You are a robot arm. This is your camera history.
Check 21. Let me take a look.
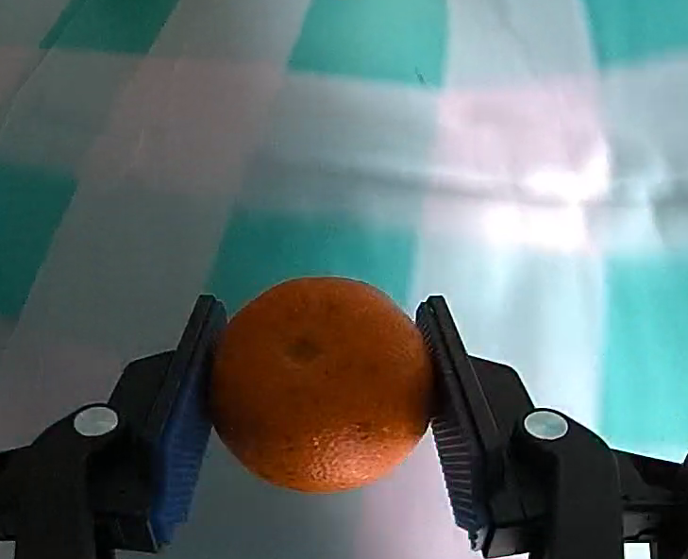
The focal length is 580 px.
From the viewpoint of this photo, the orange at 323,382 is 9.4 cm away.
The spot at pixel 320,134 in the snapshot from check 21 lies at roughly 17.9 cm from the camera.
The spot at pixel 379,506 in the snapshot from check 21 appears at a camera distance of 13.6 cm.
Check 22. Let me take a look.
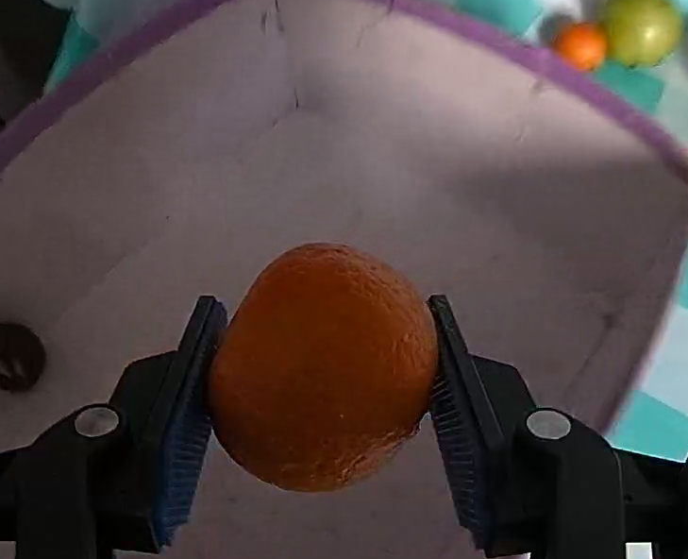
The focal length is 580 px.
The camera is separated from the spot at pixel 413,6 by 25.1 cm.
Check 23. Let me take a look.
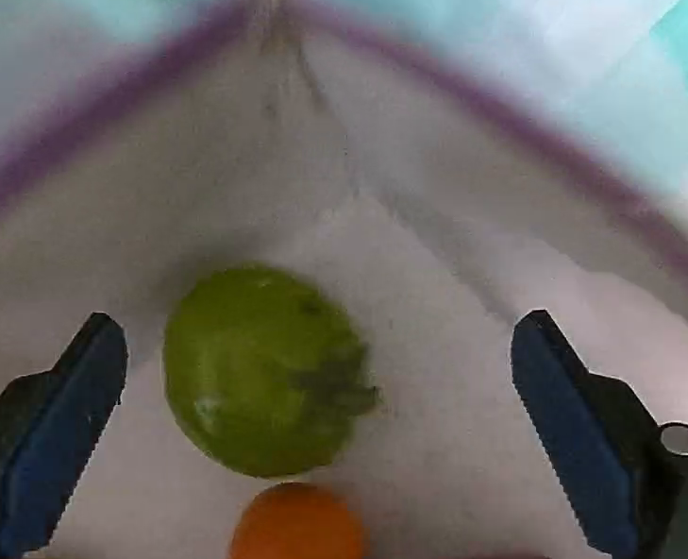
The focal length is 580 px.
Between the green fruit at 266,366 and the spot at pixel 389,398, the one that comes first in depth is the green fruit at 266,366.
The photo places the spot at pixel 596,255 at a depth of 10.2 cm.
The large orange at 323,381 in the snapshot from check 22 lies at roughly 9.0 cm from the camera.
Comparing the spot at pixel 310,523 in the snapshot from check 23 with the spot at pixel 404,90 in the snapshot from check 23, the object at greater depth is the spot at pixel 310,523 in the snapshot from check 23.
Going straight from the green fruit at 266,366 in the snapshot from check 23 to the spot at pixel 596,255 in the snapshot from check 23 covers 8.9 cm.
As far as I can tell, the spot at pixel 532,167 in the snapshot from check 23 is 9.6 cm from the camera.
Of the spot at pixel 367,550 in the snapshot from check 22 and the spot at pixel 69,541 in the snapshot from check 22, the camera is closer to the spot at pixel 69,541 in the snapshot from check 22.
